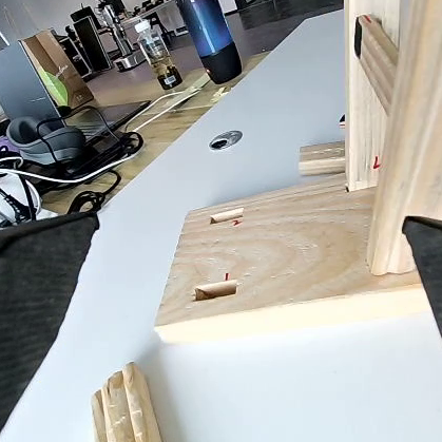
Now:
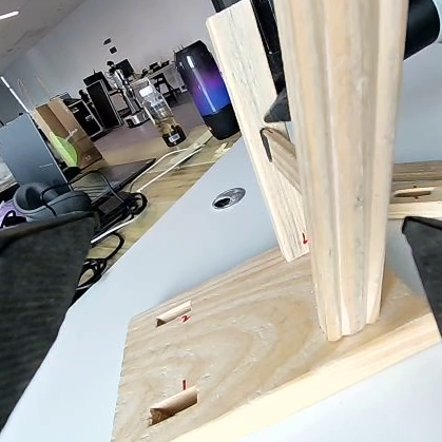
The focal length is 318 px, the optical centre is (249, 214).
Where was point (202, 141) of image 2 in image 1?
[199, 85]
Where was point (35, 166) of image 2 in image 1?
[27, 100]
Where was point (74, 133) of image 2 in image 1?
[64, 70]
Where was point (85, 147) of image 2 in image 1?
[76, 85]
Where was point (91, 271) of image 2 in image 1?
[89, 204]
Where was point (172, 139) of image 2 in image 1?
[168, 81]
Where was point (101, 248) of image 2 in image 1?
[98, 184]
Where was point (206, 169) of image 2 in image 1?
[202, 112]
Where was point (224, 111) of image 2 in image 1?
[224, 52]
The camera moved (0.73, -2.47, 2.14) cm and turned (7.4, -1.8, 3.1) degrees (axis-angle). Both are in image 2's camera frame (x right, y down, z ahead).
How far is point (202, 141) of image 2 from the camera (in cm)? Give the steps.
Same point in image 1: (199, 85)
Lens distortion: small
Corrected for the turn = (199, 85) rotated by (-7.4, 1.8, -3.1) degrees = (206, 134)
Disparity in y = 134 − 141 = -7 px, too small to triangulate
Estimated depth ≈ 85.5 cm
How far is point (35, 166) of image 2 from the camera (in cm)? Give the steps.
Same point in image 1: (27, 100)
Lens distortion: small
Corrected for the turn = (27, 100) rotated by (-7.4, 1.8, -3.1) degrees = (44, 157)
Disparity in x = 44 − 35 = 9 px, too small to triangulate
Estimated depth ≈ 78.0 cm
